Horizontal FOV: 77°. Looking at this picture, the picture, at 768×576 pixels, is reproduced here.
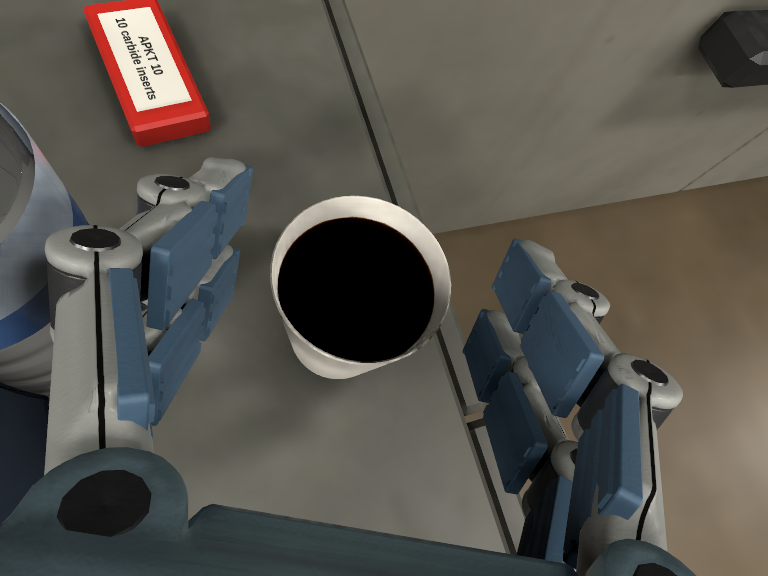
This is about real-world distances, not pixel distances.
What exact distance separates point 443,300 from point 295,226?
6.3cm

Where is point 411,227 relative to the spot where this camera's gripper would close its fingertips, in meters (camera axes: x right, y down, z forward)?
(0.016, -0.025, 0.048)

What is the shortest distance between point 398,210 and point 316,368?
7.8 cm

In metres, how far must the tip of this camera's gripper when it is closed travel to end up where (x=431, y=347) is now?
0.114

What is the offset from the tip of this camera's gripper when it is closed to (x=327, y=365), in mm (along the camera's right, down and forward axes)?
(-17, 30, 38)

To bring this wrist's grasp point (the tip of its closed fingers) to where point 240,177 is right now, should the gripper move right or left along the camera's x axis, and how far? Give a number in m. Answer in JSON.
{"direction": "left", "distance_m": 0.035}

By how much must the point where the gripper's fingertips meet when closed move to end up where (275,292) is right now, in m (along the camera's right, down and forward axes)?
(-0.033, 0.001, 0.020)

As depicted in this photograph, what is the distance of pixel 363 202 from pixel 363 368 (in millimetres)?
66

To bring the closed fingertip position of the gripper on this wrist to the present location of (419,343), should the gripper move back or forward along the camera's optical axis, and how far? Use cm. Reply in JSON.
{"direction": "forward", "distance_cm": 2.7}

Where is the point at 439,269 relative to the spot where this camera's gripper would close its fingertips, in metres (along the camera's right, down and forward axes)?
(0.027, -0.008, 0.043)

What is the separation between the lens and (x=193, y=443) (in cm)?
21.3

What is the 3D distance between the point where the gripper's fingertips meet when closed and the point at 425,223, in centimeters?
117.5

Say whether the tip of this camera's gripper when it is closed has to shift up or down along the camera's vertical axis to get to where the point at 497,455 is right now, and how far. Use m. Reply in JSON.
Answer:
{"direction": "down", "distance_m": 0.046}

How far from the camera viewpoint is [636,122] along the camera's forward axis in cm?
111.8

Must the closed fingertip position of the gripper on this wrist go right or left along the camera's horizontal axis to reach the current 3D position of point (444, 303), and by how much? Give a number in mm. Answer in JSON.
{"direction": "right", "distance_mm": 28}

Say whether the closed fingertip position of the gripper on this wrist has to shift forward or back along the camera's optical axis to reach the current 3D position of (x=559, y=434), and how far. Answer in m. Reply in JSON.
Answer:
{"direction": "back", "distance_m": 0.026}

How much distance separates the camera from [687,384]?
1.470m

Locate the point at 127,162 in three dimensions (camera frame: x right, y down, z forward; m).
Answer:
(-0.136, -0.067, 0.256)

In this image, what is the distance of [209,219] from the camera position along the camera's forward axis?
111mm

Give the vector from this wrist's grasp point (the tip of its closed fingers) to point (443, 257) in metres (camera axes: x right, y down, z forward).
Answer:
(0.028, -0.012, 0.040)
